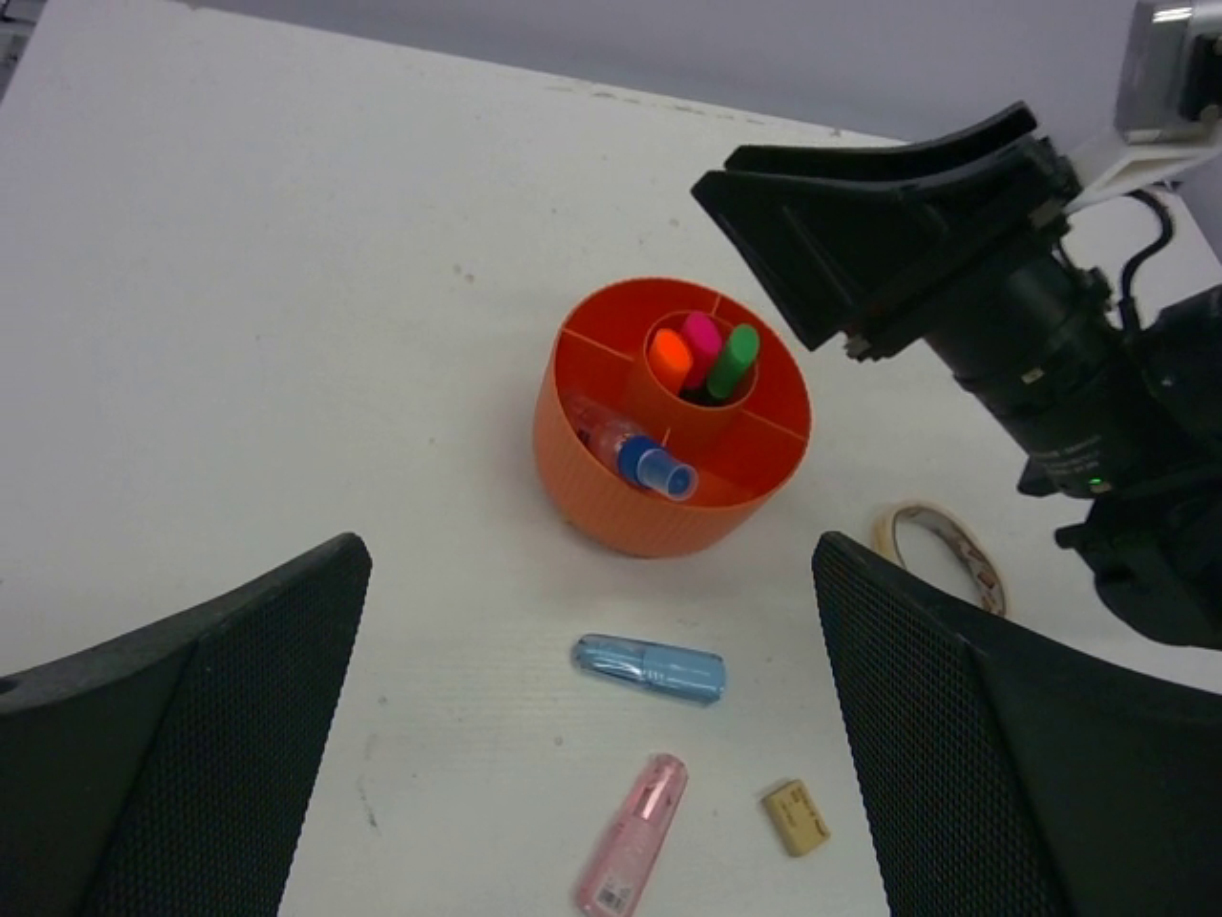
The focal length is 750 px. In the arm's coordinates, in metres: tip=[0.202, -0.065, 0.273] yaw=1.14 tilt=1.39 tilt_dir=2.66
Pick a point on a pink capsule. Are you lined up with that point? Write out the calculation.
Pink capsule: pixel (632, 860)
Where the gripper would land if it went straight down: (473, 781)
Offset right in the image ≈ 0.079 m
Offset up in the image ≈ -0.035 m
Image right, in the arm's axes = (cos(yaw), sin(yaw)) = (cos(1.14), sin(1.14)) = (0.418, 0.909)
Image up, in the arm's axes = (-sin(yaw), cos(yaw)) = (-0.909, 0.418)
Move = offset right * image right + offset up * image up = 0.079 * (0.418, 0.909) + (-0.035) * (-0.909, 0.418) = (0.065, 0.057) m
Goal = tip + move = (0.202, -0.065) + (0.065, 0.057) = (0.267, -0.008) m
Length of the move = sqrt(0.065^2 + 0.057^2) = 0.086 m
Lined up (within 0.02 m)? 0.086 >= 0.02, so no
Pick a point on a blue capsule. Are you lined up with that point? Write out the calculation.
Blue capsule: pixel (650, 667)
Where the gripper would land if it went straight down: (473, 781)
Offset right in the image ≈ 0.089 m
Offset up in the image ≈ 0.058 m
Image right, in the arm's axes = (cos(yaw), sin(yaw)) = (cos(1.14), sin(1.14)) = (0.418, 0.909)
Image up, in the arm's axes = (-sin(yaw), cos(yaw)) = (-0.909, 0.418)
Move = offset right * image right + offset up * image up = 0.089 * (0.418, 0.909) + 0.058 * (-0.909, 0.418) = (-0.016, 0.105) m
Goal = tip + move = (0.202, -0.065) + (-0.016, 0.105) = (0.186, 0.040) m
Length of the move = sqrt((-0.016)^2 + 0.105^2) = 0.106 m
Lined up (within 0.02 m)? 0.106 >= 0.02, so no
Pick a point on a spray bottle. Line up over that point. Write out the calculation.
Spray bottle: pixel (653, 465)
Where the gripper would land if it went straight down: (473, 781)
Offset right in the image ≈ 0.059 m
Offset up in the image ≈ 0.120 m
Image right, in the arm's axes = (cos(yaw), sin(yaw)) = (cos(1.14), sin(1.14)) = (0.418, 0.909)
Image up, in the arm's axes = (-sin(yaw), cos(yaw)) = (-0.909, 0.418)
Move = offset right * image right + offset up * image up = 0.059 * (0.418, 0.909) + 0.120 * (-0.909, 0.418) = (-0.084, 0.104) m
Goal = tip + move = (0.202, -0.065) + (-0.084, 0.104) = (0.118, 0.039) m
Length of the move = sqrt((-0.084)^2 + 0.104^2) = 0.134 m
Already lined up (within 0.02 m)? 0.134 >= 0.02, so no
